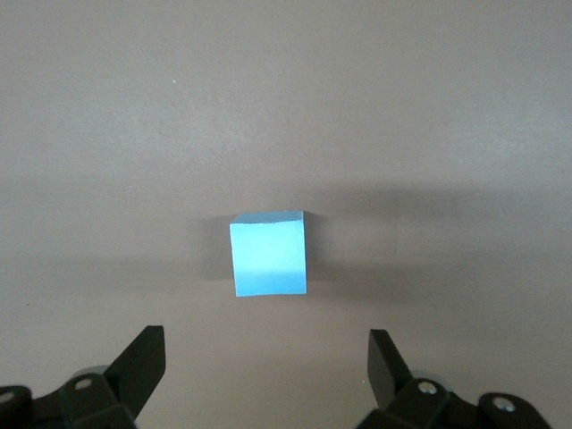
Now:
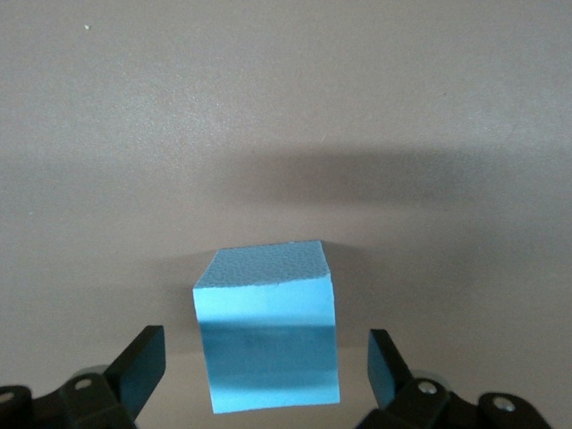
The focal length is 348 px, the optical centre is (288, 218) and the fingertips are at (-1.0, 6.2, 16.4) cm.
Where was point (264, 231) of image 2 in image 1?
[269, 203]
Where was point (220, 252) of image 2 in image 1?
[242, 214]
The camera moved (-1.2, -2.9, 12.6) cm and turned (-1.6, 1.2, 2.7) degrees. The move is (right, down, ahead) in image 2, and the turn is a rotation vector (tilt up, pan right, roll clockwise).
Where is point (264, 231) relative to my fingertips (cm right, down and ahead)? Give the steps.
Same point in image 1: (269, 203)
Lens distortion: small
Corrected for the turn = (269, 203) rotated by (1.6, -1.2, -2.7) degrees = (261, 194)
Parallax in y = 194 - 231 = -37 px
Pixels from centre = 194 - 218 = -24 px
Depth = (focal length · move down - pixels from centre · move ahead) / parallax = (348 · (-2.9) - (-24) · 12.6) / (-37) = (-1009.2 - (-302.4)) / (-37) = -706.8 / (-37) = 19.1 cm
Right of the camera = (x - centre x) · depth / focal length = (264 - 288) · 19.1 / 348 = -1.3 cm
Down from the camera = (y - centre y) · depth / focal length = (231 - 218) · 19.1 / 348 = 0.7 cm
Offset = (right, down, depth) - fingertips = (-1.3, 0.7, 19.1) - (-1.0, 6.2, 16.4) = (-0.3, -5.5, 2.7) cm
If I closed now, would that point be between the fingertips? no
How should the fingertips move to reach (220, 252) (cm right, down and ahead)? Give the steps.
Same point in image 1: (242, 214)
Lens distortion: small
Corrected for the turn = (242, 214) rotated by (1.6, -1.2, -2.7) degrees = (234, 207)
Parallax in y = 207 - 252 = -45 px
Pixels from centre = 207 - 218 = -11 px
Depth = (focal length · move down - pixels from centre · move ahead) / parallax = (348 · (-2.9) - (-11) · 12.6) / (-45) = (-1009.2 - (-138.6)) / (-45) = -870.6 / (-45) = 19.3 cm
Right of the camera = (x - centre x) · depth / focal length = (220 - 288) · 19.3 / 348 = -3.8 cm
Down from the camera = (y - centre y) · depth / focal length = (252 - 218) · 19.3 / 348 = 1.9 cm
Offset = (right, down, depth) - fingertips = (-3.8, 1.9, 19.3) - (-1.0, 6.2, 16.4) = (-2.8, -4.3, 2.9) cm
If I closed now, would that point be between the fingertips? no
